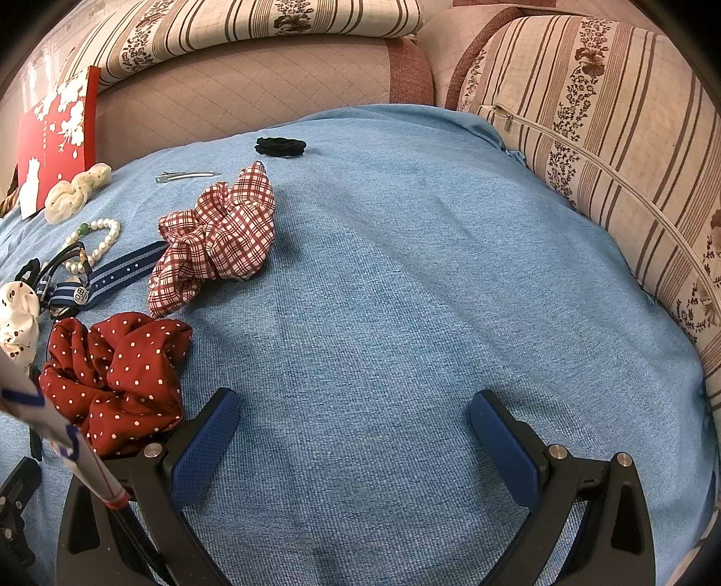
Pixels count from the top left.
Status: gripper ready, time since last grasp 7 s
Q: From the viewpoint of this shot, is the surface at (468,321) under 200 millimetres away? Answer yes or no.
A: yes
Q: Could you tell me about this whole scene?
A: A blue cloth is spread out in front of striped, floral-patterned cushions and a quilted backrest. Hair accessories, a beaded bracelet and a red card are gathered mostly on the left, leaving the middle and right of the cloth fairly bare. Two dark gripper jaws with blue pads reach in from the bottom.
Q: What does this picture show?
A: It shows a gripper's view of scrunchies and other small accessories laid on a blue cloth in front of patterned cushions.
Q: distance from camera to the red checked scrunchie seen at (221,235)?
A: 120 millimetres
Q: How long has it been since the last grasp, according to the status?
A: 7 seconds
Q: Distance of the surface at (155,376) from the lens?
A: 81 millimetres
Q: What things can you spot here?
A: I can see several fabric scrunchies, a black hair tie, a beaded bracelet, a slim metallic hair clip, a red card with white designs, a dark blue strap, a pen-like stick, striped cushions and a blue cloth, along with the gripper's jaws.
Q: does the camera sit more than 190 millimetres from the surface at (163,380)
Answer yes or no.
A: no
